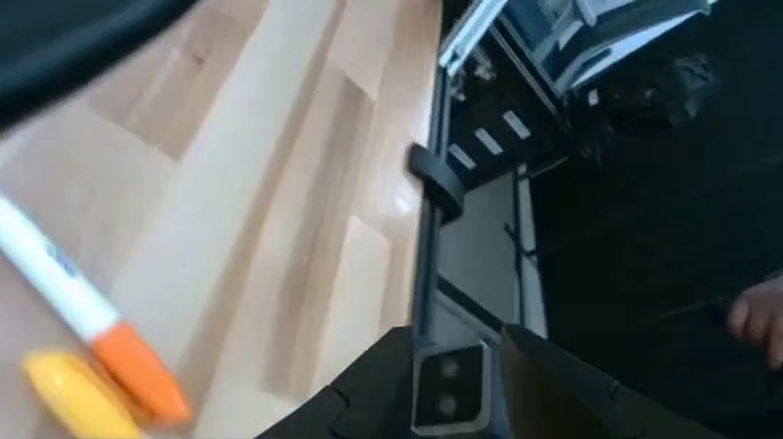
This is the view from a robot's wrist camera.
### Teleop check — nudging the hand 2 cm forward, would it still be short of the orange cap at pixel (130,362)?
yes

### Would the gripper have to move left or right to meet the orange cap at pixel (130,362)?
Confirmed: left.

